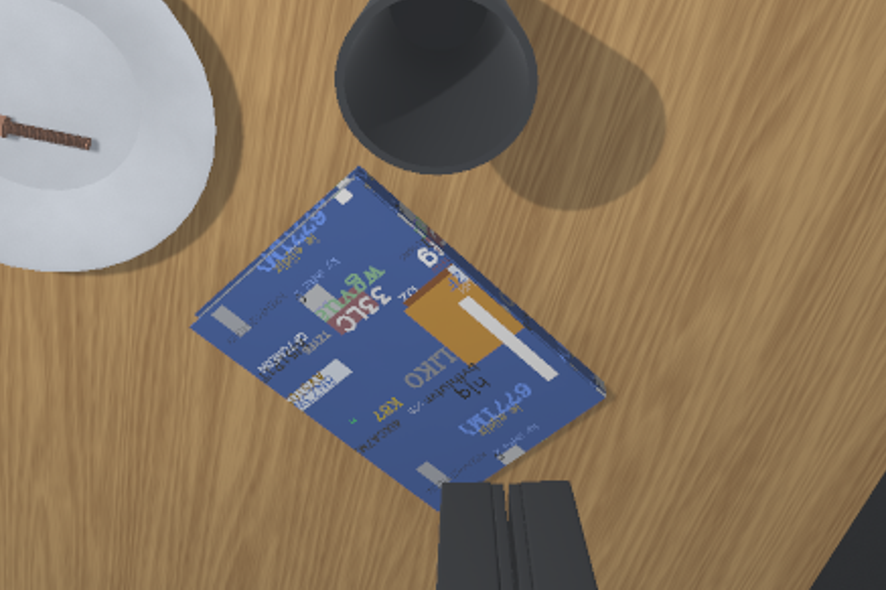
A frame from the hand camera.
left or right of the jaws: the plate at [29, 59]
Going by the photo, left.
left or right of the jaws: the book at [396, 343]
Going by the photo, left.
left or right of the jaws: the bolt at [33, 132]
Going by the photo, left.
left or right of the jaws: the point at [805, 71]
Going by the photo, right.
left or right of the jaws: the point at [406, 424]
Going by the photo, left.
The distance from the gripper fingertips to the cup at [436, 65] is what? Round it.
The gap is 26 cm.
